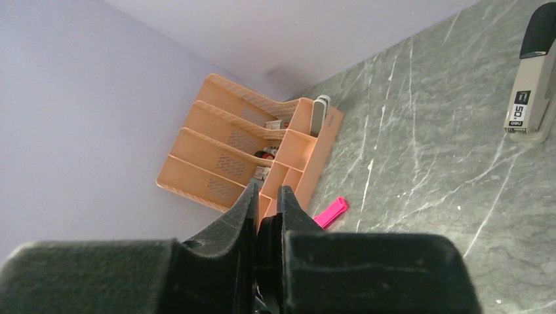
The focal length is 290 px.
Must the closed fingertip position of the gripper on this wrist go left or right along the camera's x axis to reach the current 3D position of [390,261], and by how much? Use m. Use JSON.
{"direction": "right", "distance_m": 0.018}

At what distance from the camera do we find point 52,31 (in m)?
0.716

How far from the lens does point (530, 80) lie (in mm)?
306

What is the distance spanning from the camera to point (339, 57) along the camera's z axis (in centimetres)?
71.6

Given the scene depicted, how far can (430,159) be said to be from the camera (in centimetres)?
41.9

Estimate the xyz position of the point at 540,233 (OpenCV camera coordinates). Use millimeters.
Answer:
(257, 78, 281)

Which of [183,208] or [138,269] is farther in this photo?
[183,208]

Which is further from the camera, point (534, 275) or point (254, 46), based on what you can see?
point (254, 46)

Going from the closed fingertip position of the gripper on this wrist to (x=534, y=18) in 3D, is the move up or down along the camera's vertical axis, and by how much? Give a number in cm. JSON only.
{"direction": "up", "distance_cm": 17.3}

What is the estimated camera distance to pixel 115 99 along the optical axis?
77.6 cm

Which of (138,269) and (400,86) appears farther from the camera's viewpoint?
(400,86)

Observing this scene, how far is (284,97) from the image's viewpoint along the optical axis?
100.6 centimetres

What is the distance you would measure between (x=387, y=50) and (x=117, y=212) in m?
0.783

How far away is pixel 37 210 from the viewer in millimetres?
667

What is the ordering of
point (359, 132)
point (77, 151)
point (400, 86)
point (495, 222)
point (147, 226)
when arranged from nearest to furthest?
point (495, 222)
point (400, 86)
point (359, 132)
point (77, 151)
point (147, 226)

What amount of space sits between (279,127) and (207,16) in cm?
34.5

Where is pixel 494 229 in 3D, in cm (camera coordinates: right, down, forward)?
(23.7, 8.2, 31.4)

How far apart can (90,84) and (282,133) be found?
0.528 meters

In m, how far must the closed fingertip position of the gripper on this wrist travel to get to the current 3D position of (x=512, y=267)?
0.293

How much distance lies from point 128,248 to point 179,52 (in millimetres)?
958

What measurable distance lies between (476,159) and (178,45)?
84.8cm

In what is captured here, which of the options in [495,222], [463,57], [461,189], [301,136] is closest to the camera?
[495,222]

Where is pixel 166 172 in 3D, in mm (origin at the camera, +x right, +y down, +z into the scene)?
(-316, 45, 771)

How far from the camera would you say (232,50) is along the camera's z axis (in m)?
0.834

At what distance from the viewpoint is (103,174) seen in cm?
74.4

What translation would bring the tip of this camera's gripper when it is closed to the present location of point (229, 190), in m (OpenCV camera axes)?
(-0.156, 0.087, 0.707)

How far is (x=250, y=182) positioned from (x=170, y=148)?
0.840 feet
